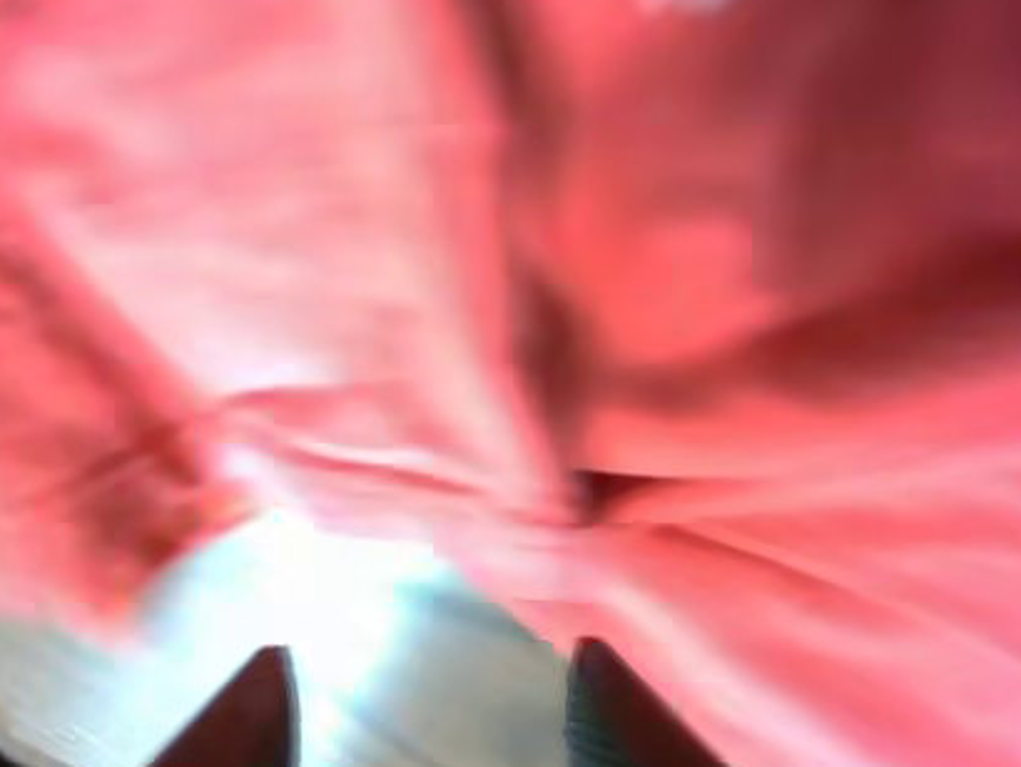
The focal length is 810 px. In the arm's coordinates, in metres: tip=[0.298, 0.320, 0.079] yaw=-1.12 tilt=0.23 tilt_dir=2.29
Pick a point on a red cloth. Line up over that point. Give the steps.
Red cloth: pixel (437, 235)
Where the gripper would land: (520, 387)
Gap right in the image ≈ -0.018 m
Gap up in the image ≈ 0.031 m
Image right, in the arm's axes = (cos(yaw), sin(yaw)) = (cos(-1.12), sin(-1.12)) = (0.436, -0.900)
Image up, in the arm's axes = (-sin(yaw), cos(yaw)) = (0.900, 0.436)
Move = gap right × image right + gap up × image up = -0.018 × (0.436, -0.900) + 0.031 × (0.900, 0.436) = (0.020, 0.030) m
Goal = tip + move = (0.298, 0.320) + (0.020, 0.030) = (0.318, 0.350) m
Length of the move = √(0.020² + 0.030²) = 0.036 m
Lined up to begin with (within 0.02 m)? 0.036 ≥ 0.02, so no
